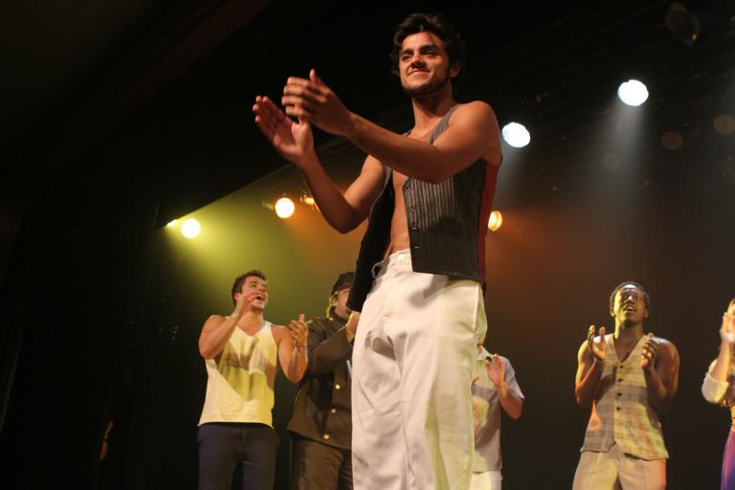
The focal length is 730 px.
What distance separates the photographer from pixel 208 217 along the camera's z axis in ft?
21.2

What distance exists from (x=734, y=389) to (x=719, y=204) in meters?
1.65

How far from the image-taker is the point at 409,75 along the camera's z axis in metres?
2.03

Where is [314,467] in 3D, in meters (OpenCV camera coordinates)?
(-0.27, 1.13, 3.70)

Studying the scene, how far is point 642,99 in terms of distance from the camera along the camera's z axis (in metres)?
5.25

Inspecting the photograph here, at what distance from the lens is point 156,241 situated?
214 inches

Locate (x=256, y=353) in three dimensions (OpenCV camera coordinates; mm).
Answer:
(-686, 674, 4531)

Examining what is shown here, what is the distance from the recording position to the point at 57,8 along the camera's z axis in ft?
13.6

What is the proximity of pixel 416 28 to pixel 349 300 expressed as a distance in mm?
815

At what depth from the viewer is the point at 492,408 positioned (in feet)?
14.8

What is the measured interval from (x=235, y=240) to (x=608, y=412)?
360 cm

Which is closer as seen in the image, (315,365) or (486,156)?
(486,156)

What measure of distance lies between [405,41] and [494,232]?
4.32m

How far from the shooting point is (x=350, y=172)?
6.21 metres

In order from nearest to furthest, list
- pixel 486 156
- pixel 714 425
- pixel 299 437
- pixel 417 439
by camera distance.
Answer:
pixel 417 439, pixel 486 156, pixel 299 437, pixel 714 425

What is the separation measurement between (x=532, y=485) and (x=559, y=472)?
0.87ft

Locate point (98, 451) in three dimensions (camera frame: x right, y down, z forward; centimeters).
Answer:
(-184, 141, 498)

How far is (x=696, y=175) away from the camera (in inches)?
207

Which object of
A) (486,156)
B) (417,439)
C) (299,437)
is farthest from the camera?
(299,437)

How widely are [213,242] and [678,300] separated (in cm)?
383

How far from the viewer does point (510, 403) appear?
4.46 m

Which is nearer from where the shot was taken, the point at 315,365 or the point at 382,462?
the point at 382,462

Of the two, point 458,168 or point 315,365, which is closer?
point 458,168
